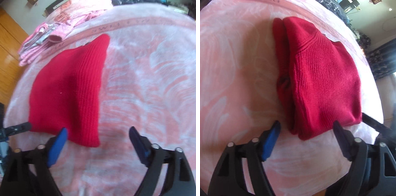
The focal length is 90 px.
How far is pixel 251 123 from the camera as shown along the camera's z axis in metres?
0.103

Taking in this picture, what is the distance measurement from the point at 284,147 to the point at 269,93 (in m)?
0.079

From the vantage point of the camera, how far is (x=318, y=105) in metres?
0.121

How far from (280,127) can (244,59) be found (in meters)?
0.110

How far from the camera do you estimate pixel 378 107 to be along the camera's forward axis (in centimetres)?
51.8

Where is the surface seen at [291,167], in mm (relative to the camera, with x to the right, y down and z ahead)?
(-13, 103, 109)

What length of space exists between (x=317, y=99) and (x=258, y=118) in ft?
0.269

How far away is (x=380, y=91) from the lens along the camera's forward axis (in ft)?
5.352

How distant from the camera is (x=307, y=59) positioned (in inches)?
4.62

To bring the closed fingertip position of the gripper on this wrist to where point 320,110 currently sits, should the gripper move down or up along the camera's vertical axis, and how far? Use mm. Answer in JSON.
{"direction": "up", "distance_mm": 19}

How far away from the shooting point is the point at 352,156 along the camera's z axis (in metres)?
0.058

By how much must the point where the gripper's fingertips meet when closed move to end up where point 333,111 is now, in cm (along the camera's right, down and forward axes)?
(4.1, -1.5, 0.3)

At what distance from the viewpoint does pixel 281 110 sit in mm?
130

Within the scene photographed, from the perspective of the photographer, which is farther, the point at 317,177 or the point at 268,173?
the point at 317,177

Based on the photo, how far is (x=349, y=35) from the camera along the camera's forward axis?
619mm

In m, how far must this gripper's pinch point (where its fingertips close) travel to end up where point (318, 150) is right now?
0.061

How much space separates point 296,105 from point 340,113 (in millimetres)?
81

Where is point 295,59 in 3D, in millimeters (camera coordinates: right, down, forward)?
(-4, -48, 110)

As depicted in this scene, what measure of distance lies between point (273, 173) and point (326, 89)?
14.6 cm

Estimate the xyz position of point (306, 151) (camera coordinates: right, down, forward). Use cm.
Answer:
(1.2, 8.5, 13.0)

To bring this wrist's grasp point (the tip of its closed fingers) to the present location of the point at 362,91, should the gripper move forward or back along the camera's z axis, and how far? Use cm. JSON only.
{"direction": "forward", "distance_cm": 20.2}

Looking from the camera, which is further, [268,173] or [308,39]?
[308,39]

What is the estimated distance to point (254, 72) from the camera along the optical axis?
11.9 centimetres

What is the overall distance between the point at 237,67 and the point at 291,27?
0.106m
